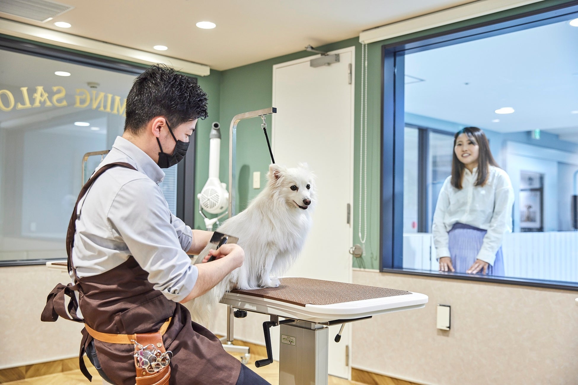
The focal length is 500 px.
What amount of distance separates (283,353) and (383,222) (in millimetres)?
1729

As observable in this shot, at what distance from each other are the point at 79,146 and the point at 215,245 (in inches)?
107

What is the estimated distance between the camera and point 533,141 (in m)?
3.85

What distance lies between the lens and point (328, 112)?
3.78m

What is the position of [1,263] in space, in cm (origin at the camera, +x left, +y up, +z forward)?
(200, -50, 349)

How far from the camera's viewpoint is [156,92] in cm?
140

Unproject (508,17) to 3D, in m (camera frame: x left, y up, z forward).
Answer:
(-1.29, 1.03, 2.95)

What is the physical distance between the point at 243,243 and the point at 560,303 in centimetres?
184

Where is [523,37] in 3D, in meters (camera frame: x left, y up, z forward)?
(-1.54, 1.02, 3.30)

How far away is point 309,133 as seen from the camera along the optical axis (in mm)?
3893

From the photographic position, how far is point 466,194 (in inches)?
141

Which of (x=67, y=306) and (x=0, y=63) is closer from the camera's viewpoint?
(x=67, y=306)

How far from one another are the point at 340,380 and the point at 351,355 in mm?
190

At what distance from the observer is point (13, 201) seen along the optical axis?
359 cm

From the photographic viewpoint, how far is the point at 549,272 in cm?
304

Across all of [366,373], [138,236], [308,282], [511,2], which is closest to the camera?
[138,236]

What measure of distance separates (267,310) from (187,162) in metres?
2.92

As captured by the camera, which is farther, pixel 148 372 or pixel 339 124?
pixel 339 124

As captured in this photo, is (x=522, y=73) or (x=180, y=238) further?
(x=522, y=73)

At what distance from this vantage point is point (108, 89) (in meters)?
4.08

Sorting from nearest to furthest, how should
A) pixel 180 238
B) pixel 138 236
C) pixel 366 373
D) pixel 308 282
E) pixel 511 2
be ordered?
pixel 138 236
pixel 180 238
pixel 308 282
pixel 511 2
pixel 366 373

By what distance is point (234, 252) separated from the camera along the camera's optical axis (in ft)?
4.78

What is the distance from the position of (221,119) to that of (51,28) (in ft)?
5.31
